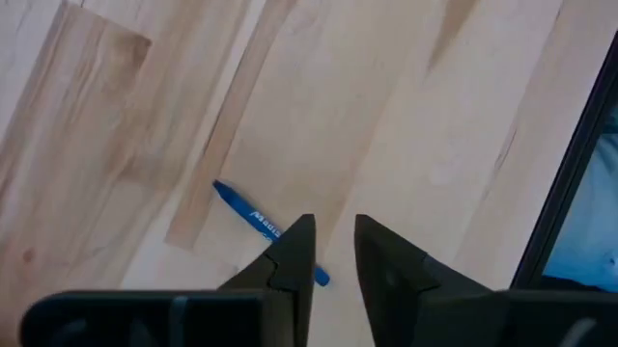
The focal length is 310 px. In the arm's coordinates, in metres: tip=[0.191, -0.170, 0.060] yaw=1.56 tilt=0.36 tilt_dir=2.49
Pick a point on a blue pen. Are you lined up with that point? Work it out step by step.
Blue pen: at (262, 226)
Where the gripper would land: (299, 199)
Error right in the image ≈ -0.023 m
Error up in the image ≈ -0.014 m
Image right, in the arm's axes = (cos(yaw), sin(yaw)) = (cos(1.56), sin(1.56)) = (0.011, 1.000)
Image up, in the arm's axes = (-sin(yaw), cos(yaw)) = (-1.000, 0.011)
Move = error right × image right + error up × image up = -0.023 × (0.011, 1.000) + (-0.014) × (-1.000, 0.011) = (0.014, -0.023) m
Target = tip + move = (0.191, -0.170) + (0.014, -0.023) = (0.205, -0.193) m
Length of the move = √(0.014² + (-0.023)²) = 0.027 m
Lined up (within 0.02 m)? 0.027 ≥ 0.02, so no
